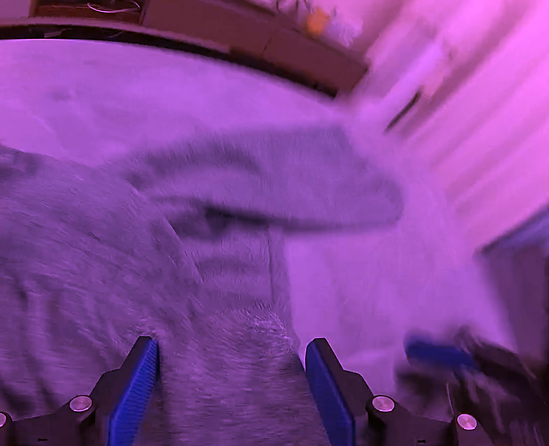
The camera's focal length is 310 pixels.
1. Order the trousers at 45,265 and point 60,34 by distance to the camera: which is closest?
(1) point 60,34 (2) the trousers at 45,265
(2) the trousers at 45,265
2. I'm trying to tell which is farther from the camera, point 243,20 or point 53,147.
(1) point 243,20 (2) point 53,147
(1) point 243,20
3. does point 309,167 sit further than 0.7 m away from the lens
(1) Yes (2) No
(2) No
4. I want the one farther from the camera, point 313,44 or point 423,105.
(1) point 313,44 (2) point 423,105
(2) point 423,105
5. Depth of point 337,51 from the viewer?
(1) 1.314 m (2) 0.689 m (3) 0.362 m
(1) 1.314 m
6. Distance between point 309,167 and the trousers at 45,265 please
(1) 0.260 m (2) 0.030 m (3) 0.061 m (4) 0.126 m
(1) 0.260 m
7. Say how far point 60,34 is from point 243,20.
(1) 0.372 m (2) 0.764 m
(2) 0.764 m
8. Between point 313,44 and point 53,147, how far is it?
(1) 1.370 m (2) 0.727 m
(1) 1.370 m
